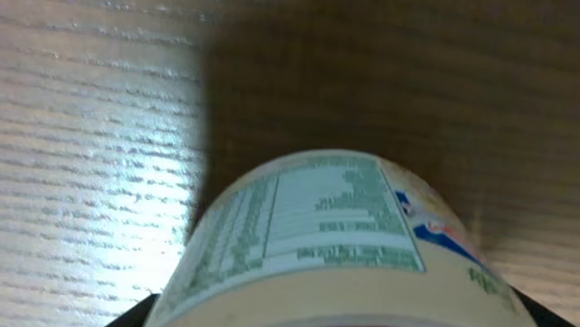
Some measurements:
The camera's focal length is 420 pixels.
**Question:** distance camera point (128, 59)
**Answer:** 9.2cm

**Question:** When you look at this picture and think about how far things are from the camera, which would you say is nearer, point (291, 201) or point (149, 109)?
**Answer:** point (291, 201)

**Question:** How far do you reckon point (346, 210) is from point (1, 226)?
**Answer:** 8.9cm

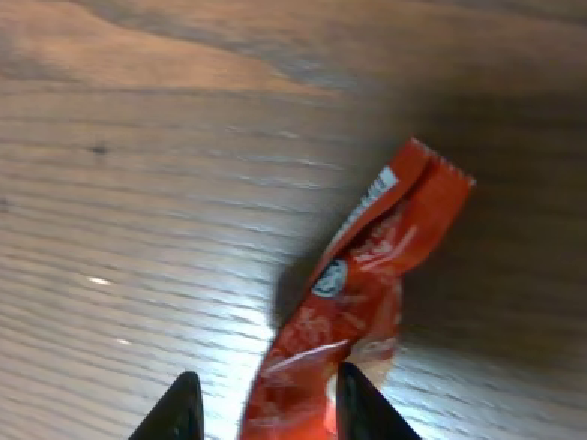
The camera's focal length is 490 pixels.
**Question:** distance camera point (179, 74)
**Answer:** 11.6cm

**Question:** How far do you reckon point (30, 62) is from point (442, 180)?
**Answer:** 11.0cm

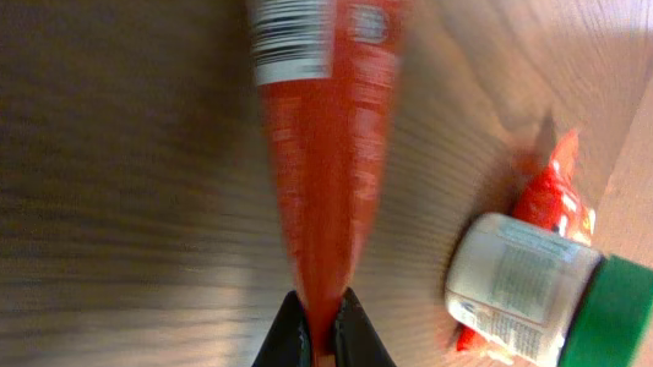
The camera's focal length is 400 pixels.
**Question:** distance camera point (641, 92)
**Answer:** 57.1cm

**Question:** How far do you reckon point (87, 124) is from point (641, 92)?
**Answer:** 71.0cm

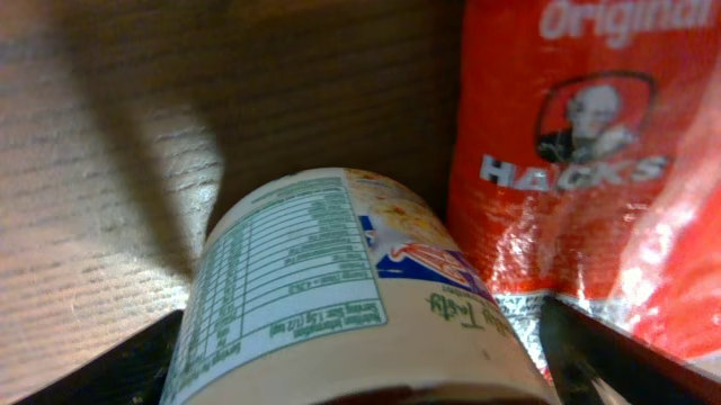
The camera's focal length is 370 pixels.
**Question:** distance camera point (512, 65)
**Answer:** 6.2cm

**Question:** How far do you reckon point (610, 277) is from point (545, 203)?
**Answer:** 2.9cm

